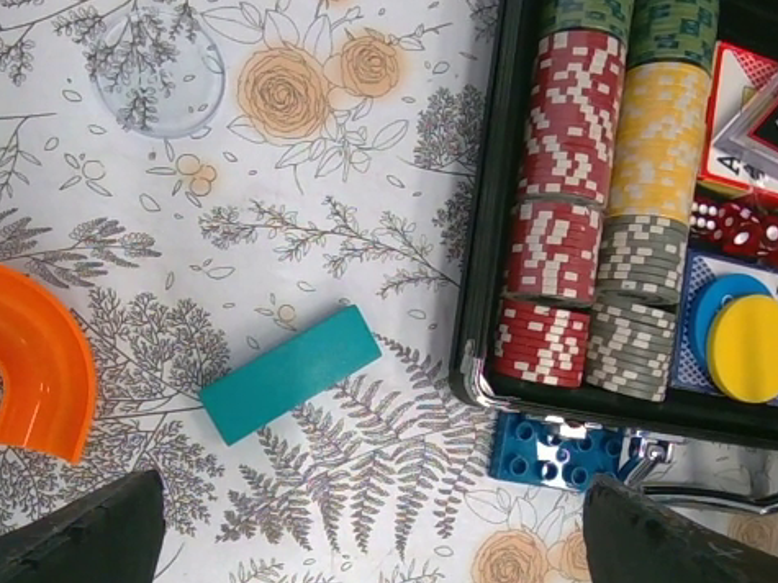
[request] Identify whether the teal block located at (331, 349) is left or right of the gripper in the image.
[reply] Relative to the gripper, the teal block located at (331, 349) is on the left.
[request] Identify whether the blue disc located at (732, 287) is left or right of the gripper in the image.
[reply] Relative to the gripper, the blue disc located at (732, 287) is on the right.
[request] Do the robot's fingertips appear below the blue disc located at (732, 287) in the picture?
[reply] Yes.
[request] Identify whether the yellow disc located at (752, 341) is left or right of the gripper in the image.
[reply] Relative to the gripper, the yellow disc located at (752, 341) is on the right.
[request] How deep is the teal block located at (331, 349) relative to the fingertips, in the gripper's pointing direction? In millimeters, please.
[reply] The along-axis distance from the fingertips to the teal block located at (331, 349) works out to 123 mm.
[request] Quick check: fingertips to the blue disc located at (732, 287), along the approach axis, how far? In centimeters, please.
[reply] Looking down the gripper's axis, the fingertips are behind the blue disc located at (732, 287) by 16.6 cm.
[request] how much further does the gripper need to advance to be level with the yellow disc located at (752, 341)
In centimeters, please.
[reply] Along where the gripper points, the separation between its tips and the yellow disc located at (752, 341) is 14.5 cm.
